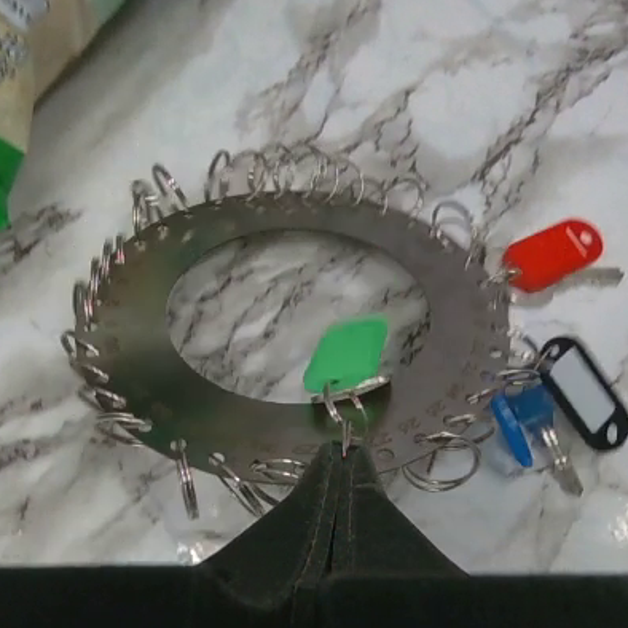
After rotating the image 360 degrees, does the green key located at 348,353 appear to the left of the red key located at 565,247?
yes
If you numbered the green key located at 348,353 and the red key located at 565,247 from right to left, which would get number 1: the red key located at 565,247 or the green key located at 348,353?
the red key
